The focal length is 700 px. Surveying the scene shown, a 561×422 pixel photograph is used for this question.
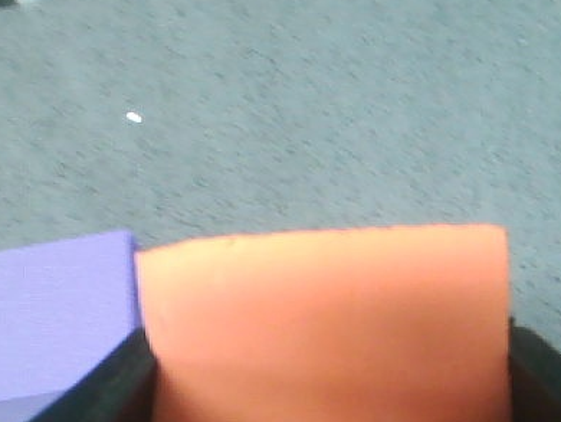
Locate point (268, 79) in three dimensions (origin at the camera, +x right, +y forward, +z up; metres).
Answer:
(-0.007, 0.392, 0.073)

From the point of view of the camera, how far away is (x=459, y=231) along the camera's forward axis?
4.08 inches

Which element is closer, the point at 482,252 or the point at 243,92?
the point at 482,252

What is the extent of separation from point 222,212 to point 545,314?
15.9 cm

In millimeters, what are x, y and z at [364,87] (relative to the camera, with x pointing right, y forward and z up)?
(46, 381, 67)

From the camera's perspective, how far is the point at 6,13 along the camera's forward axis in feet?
1.468

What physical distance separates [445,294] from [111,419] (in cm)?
4.8

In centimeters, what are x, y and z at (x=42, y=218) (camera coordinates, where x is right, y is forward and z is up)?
(-11.9, 36.5, -0.4)

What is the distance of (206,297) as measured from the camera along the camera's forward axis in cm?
10.4

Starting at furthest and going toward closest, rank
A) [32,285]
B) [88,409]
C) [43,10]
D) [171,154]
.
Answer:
1. [43,10]
2. [171,154]
3. [32,285]
4. [88,409]

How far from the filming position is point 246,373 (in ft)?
0.335

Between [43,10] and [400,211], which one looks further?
[43,10]

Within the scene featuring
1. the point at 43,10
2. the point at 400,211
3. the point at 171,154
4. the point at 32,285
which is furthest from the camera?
the point at 43,10

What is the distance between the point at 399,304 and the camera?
0.333ft

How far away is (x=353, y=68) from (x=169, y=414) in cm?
31.0

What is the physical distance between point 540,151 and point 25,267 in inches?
9.48

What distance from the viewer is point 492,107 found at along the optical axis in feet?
1.186

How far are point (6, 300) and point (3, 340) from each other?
1.6 cm

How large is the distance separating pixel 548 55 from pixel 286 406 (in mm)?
328

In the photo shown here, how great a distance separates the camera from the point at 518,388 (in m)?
0.098

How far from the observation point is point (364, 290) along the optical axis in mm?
102

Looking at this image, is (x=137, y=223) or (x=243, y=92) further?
(x=243, y=92)

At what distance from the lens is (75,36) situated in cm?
42.9
